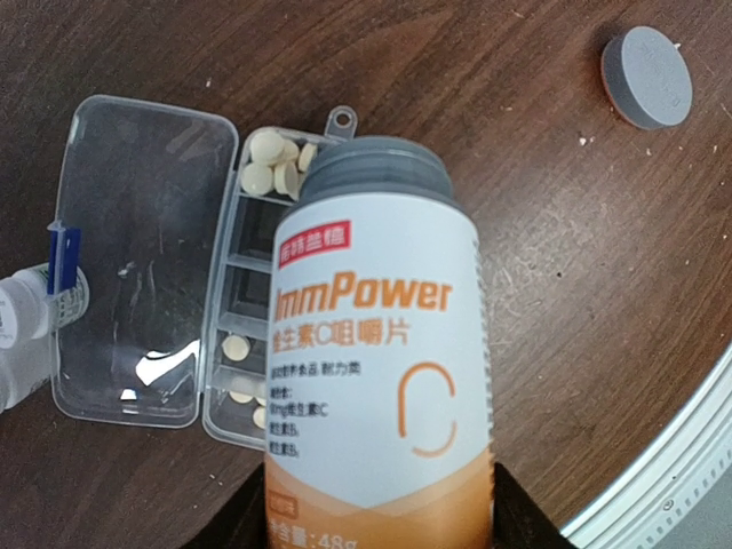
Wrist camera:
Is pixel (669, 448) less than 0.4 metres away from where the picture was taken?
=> yes
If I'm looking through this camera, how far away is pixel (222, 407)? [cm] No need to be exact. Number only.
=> 16
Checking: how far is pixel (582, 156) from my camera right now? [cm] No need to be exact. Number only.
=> 15
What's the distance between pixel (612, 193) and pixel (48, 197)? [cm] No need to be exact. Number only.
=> 27
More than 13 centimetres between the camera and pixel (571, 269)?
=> yes
